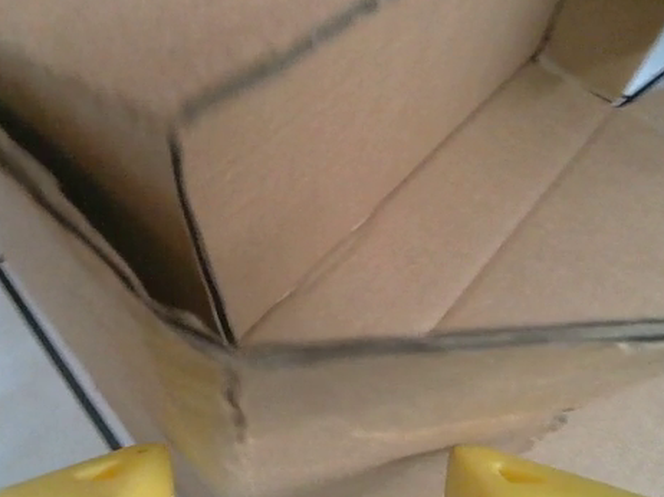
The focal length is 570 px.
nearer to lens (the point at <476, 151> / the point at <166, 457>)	point at <166, 457>
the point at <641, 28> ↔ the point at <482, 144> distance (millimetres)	86
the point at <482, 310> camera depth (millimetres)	230
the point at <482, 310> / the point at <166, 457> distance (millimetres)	166
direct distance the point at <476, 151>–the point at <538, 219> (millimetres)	42
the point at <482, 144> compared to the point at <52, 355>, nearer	point at <52, 355>
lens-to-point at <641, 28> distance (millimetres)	267
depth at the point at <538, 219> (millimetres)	258
